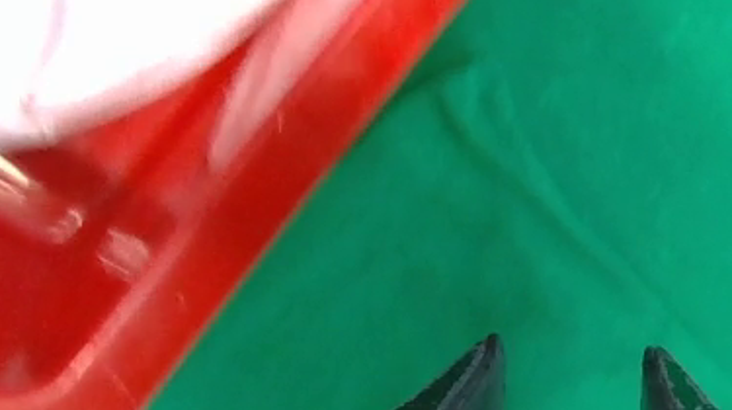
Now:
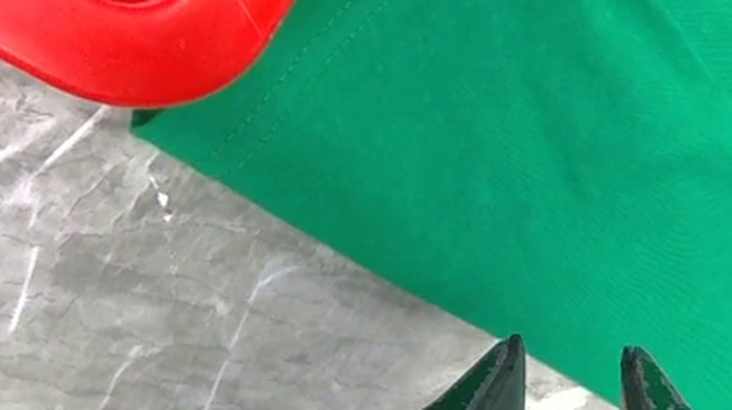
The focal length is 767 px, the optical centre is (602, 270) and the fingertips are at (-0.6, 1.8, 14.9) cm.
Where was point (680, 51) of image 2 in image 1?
[629, 291]
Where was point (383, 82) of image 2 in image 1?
[321, 333]
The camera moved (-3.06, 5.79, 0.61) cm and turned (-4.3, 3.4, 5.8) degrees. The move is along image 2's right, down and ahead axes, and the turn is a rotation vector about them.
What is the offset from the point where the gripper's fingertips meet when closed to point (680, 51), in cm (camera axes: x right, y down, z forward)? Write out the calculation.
Same point in image 1: (629, 291)
Lens distortion: small
Without the rotation = (629, 291) rotated by (4.3, -3.4, -5.8) degrees = (583, 233)
Disparity in y = 233 - 51 = 182 px
Pixels from centre = 233 - 270 = -37 px
Depth = (focal length * move down - pixels from centre * move ahead) / disparity = (767 * 5.79 - (-37) * 0.61) / 182 = (4440.93 - (-22.57)) / 182 = 4463.5 / 182 = 24.5 cm
Right of the camera = (x - centre x) * depth / focal length = (680 - 602) * 24.5 / 767 = 2.5 cm
Down from the camera = (y - centre y) * depth / focal length = (51 - 270) * 24.5 / 767 = -7.0 cm
From the fingertips = (right, down, depth) - fingertips = (2.5, -7.0, 24.5) - (-0.6, 1.8, 14.9) = (3.1, -8.8, 9.6) cm
Is that point where the fingertips would close? no
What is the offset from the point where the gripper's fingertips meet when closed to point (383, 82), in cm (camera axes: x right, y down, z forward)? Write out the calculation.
Same point in image 1: (321, 333)
Lens distortion: small
Without the rotation = (321, 333) rotated by (4.3, -3.4, -5.8) degrees = (275, 307)
Disparity in y = 307 - 82 = 225 px
Pixels from centre = 307 - 270 = 37 px
Depth = (focal length * move down - pixels from centre * move ahead) / disparity = (767 * 5.79 - 37 * 0.61) / 225 = (4440.93 - 22.57) / 225 = 4418.36 / 225 = 19.6 cm
Right of the camera = (x - centre x) * depth / focal length = (383 - 602) * 19.6 / 767 = -5.6 cm
Down from the camera = (y - centre y) * depth / focal length = (82 - 270) * 19.6 / 767 = -4.8 cm
From the fingertips = (right, down, depth) - fingertips = (-5.6, -4.8, 19.6) - (-0.6, 1.8, 14.9) = (-5.0, -6.6, 4.7) cm
Is that point where the fingertips would close? no
